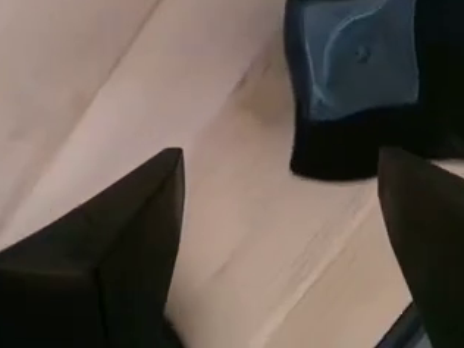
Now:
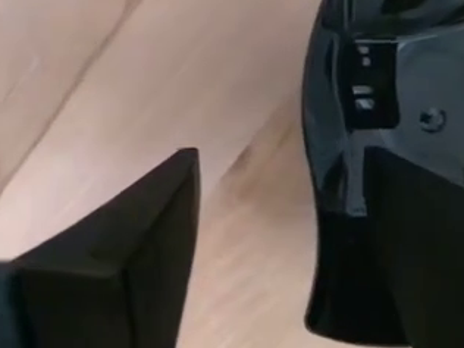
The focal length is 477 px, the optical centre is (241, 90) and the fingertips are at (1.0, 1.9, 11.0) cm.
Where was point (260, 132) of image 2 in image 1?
[254, 63]
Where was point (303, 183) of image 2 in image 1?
[285, 96]
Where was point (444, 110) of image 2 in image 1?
[368, 47]
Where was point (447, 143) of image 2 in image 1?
[371, 68]
